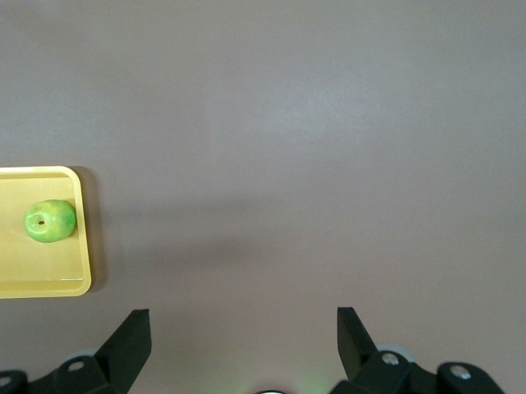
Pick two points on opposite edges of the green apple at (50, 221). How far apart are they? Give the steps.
Physical size ≈ 7.6 cm
Edges: (45, 200), (55, 240)
Apparent size = sqrt((55 - 45)^2 + (240 - 200)^2) = 41 px
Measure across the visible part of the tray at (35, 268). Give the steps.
Physical size ≈ 26.4 cm
Edges: (41, 167), (45, 297)
Apparent size = sqrt((45 - 41)^2 + (297 - 167)^2) = 130 px
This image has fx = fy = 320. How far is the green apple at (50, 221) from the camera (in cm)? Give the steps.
Depth = focal length * physical size / apparent size = 320 * 7.6 / 41 = 59.3 cm
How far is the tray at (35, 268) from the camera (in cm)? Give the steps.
Depth = focal length * physical size / apparent size = 320 * 26.4 / 130 = 65.0 cm
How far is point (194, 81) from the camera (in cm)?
60.4
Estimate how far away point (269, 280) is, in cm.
66.3
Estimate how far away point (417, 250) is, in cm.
65.3
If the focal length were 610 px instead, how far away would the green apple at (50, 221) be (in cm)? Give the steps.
Depth = focal length * physical size / apparent size = 610 * 7.6 / 41 = 113.1 cm
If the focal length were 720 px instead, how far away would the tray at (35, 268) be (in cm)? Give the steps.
Depth = focal length * physical size / apparent size = 720 * 26.4 / 130 = 146.2 cm
